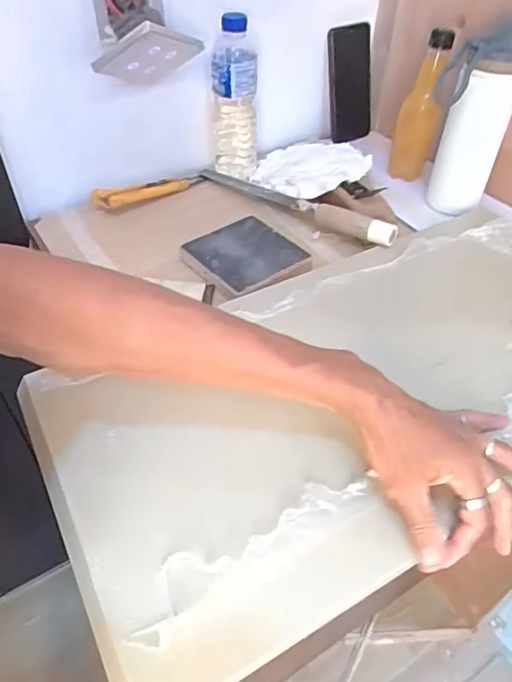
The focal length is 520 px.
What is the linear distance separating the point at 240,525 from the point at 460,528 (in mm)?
156

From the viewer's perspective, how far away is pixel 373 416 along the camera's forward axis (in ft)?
1.18

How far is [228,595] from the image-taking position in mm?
346

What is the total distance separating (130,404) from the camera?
464 mm

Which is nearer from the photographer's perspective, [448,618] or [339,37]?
[339,37]

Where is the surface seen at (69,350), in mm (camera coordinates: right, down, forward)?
(-118, 6, 329)

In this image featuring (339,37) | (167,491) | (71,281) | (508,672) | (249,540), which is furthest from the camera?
(508,672)

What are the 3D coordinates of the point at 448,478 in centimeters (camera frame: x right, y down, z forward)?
(13.3, 9.5, 36.1)

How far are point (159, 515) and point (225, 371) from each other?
12.8 cm

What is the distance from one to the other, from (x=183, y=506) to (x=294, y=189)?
1.614 ft

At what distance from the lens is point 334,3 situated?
31.57 inches

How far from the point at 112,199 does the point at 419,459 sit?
54.3 centimetres

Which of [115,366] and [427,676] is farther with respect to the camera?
[427,676]

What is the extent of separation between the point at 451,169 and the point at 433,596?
3.488 ft

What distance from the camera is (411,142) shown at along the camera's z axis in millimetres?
778

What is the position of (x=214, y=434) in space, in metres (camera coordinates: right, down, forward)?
(-0.035, 0.079, 0.439)

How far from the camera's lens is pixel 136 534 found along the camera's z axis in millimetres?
380

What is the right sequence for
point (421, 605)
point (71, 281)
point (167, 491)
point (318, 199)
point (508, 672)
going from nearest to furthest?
point (71, 281) < point (167, 491) < point (318, 199) < point (508, 672) < point (421, 605)

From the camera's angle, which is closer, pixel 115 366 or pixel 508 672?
pixel 115 366

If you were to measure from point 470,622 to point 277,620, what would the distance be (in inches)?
44.01

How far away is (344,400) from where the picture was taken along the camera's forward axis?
1.172 feet

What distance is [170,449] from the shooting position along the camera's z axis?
1.423 feet

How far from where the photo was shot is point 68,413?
1.493 feet
